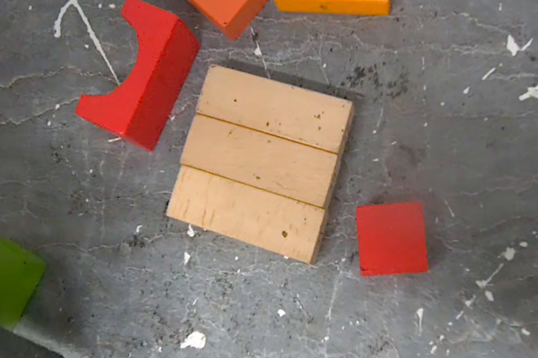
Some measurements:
Suppose the planner mirrors the frame horizontally. Which side, right or left, holds the red cube at pixel column 389, row 224?
left

Suppose the red cube at pixel column 389, row 224 and a cup placed at the exact middle of the image trade positions. Which way does the red cube at pixel column 389, row 224 travel, right or left?
left

